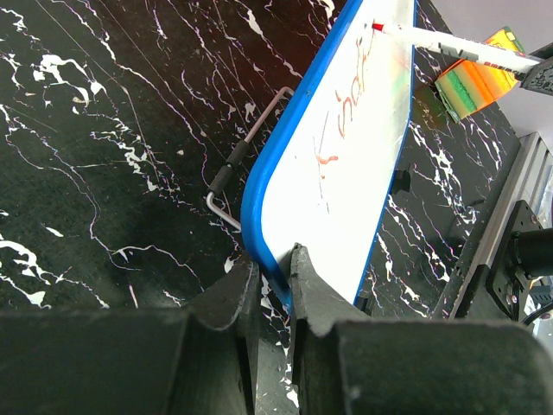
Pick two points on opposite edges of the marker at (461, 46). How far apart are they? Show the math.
Actual size ≈ 8.4 cm
Opposite edges: (385, 23), (531, 68)
Size in the image = √((531 - 385)² + (68 - 23)²) = 153 px
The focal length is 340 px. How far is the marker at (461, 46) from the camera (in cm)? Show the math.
Distance from the camera = focal length · actual size / size in the image = 340 · 8.4 / 153 = 18.7 cm
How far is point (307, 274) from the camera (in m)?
0.111
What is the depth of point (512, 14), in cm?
54.5
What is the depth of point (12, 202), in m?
0.198
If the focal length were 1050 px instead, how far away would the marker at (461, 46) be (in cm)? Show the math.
Distance from the camera = focal length · actual size / size in the image = 1050 · 8.4 / 153 = 57.6 cm
